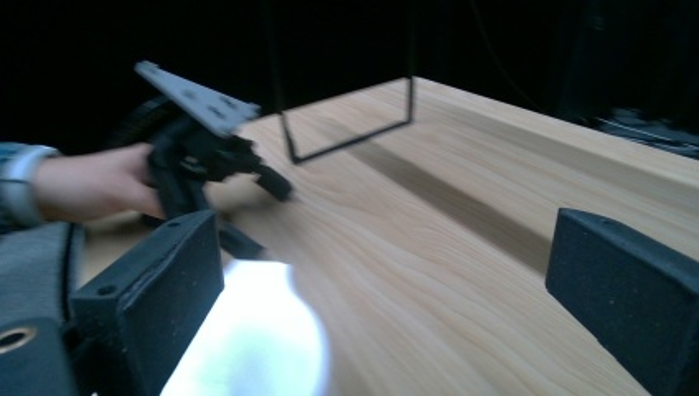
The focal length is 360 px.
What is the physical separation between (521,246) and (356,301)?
13.7cm

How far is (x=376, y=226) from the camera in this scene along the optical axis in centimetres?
30.3

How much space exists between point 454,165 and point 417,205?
0.287ft

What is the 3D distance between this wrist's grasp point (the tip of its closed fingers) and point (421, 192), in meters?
0.241

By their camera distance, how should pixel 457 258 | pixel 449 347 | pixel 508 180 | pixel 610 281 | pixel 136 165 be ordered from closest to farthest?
pixel 610 281, pixel 449 347, pixel 457 258, pixel 136 165, pixel 508 180

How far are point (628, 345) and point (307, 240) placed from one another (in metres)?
0.242

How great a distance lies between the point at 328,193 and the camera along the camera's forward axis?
1.144ft

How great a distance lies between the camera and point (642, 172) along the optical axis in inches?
14.03

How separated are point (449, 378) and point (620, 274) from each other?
0.489 ft

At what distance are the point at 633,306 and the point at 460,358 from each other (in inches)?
6.03

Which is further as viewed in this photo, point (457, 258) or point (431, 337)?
point (457, 258)

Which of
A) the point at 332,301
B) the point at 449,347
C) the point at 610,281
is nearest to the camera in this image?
the point at 610,281

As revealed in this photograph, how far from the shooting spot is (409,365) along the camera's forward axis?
0.650 ft

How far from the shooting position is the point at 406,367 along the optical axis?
19.8cm

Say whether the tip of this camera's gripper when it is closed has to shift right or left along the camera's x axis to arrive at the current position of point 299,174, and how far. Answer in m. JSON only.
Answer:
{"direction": "left", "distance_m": 0.061}

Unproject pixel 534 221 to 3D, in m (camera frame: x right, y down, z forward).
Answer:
(0.156, 0.020, 0.300)

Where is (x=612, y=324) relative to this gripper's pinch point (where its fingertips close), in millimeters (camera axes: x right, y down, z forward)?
(43, 18, -43)

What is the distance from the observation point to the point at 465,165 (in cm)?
38.4

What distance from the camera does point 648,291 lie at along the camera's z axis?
0.205 ft

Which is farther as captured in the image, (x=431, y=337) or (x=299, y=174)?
(x=299, y=174)

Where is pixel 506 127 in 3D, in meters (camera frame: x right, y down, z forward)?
(0.204, -0.090, 0.462)

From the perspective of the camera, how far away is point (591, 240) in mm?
73

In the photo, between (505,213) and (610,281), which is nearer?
(610,281)

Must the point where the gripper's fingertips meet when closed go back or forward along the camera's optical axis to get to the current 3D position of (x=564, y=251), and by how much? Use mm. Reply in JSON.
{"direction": "back", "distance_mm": 32}

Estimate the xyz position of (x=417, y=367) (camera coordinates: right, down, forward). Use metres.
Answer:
(0.038, 0.094, 0.197)

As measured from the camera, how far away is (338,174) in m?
0.378

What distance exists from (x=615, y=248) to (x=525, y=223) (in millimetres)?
251
